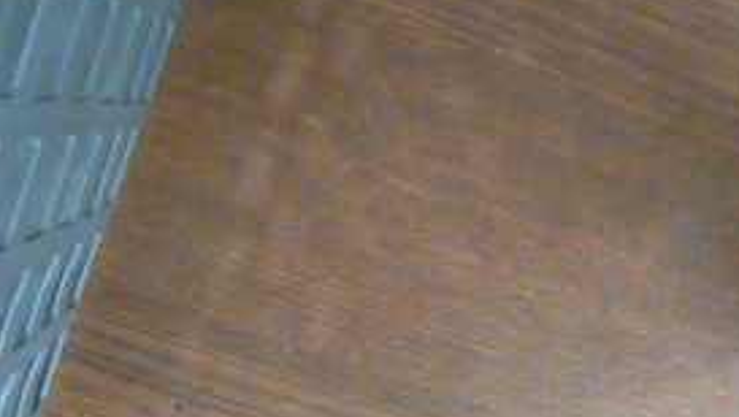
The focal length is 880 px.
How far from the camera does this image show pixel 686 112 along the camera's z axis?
326 mm

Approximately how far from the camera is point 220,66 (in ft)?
1.12

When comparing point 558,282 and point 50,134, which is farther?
point 558,282

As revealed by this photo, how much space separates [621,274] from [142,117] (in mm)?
191

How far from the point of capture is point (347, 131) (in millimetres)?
339

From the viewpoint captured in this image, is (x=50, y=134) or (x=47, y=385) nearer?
(x=50, y=134)

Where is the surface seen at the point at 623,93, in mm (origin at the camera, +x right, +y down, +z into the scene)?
(97, -44, 328)

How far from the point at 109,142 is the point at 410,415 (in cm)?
15.2

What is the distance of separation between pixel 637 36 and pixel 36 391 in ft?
0.84

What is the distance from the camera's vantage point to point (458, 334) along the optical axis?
1.118 ft

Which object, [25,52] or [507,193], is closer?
[25,52]

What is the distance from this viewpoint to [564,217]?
334 millimetres

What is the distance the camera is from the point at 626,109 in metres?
0.33

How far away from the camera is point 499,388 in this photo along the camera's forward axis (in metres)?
0.34

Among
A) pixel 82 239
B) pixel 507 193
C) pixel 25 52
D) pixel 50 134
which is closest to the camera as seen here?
pixel 25 52

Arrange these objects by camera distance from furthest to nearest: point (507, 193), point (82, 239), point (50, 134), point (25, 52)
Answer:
point (507, 193)
point (82, 239)
point (50, 134)
point (25, 52)

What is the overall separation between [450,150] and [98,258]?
14.3 centimetres

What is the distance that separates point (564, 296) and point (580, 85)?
8.1 cm

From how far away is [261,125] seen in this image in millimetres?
342

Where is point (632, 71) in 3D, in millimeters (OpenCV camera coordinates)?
(100, -52, 327)

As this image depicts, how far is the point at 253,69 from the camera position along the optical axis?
0.34 metres

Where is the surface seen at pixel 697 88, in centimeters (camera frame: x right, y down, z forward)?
(12.5, -4.6, 32.5)

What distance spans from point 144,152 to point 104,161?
4.6 cm
